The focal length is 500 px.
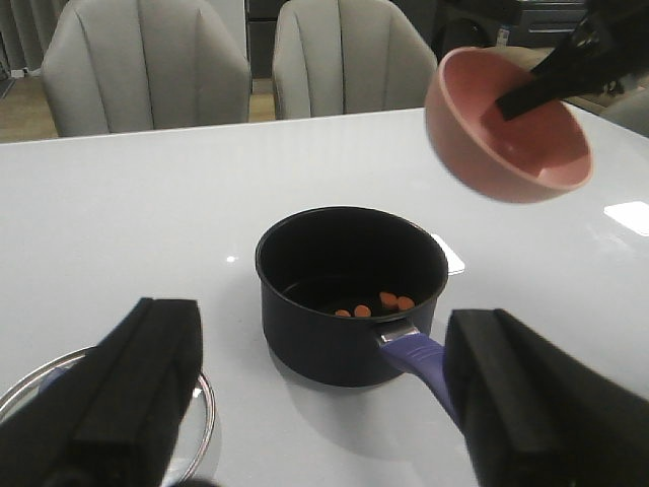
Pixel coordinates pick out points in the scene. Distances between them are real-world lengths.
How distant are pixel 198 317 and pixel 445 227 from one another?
58.1 centimetres

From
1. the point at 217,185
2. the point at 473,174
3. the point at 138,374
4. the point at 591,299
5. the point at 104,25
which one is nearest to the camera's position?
the point at 138,374

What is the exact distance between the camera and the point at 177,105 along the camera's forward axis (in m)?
1.33

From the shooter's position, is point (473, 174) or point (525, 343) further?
point (473, 174)

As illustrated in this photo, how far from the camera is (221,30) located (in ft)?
4.16

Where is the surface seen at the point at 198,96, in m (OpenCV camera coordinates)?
(-0.335, -0.327, 1.316)

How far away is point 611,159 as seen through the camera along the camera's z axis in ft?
2.86

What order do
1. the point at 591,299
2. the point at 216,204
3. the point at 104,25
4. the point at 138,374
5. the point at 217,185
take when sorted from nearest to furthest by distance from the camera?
the point at 138,374, the point at 591,299, the point at 216,204, the point at 217,185, the point at 104,25

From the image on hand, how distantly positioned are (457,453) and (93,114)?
116.5 cm

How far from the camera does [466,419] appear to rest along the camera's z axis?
9.3 centimetres

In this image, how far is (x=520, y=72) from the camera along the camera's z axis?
0.40 metres

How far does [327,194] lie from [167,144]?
31.0 centimetres

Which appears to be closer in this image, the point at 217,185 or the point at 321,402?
the point at 321,402

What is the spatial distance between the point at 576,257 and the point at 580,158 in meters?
0.27

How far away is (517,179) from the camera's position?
0.32 m

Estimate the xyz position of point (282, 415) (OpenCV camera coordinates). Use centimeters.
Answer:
(-3.5, 15.6, 40.1)

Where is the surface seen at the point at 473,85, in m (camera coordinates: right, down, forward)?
(0.119, -0.109, 0.402)

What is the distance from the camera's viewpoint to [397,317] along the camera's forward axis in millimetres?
377

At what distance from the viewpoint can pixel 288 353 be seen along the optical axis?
426 mm

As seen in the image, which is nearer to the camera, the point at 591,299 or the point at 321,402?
the point at 321,402

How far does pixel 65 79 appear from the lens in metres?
1.15

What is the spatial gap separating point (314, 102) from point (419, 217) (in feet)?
2.73

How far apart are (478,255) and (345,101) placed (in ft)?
3.16
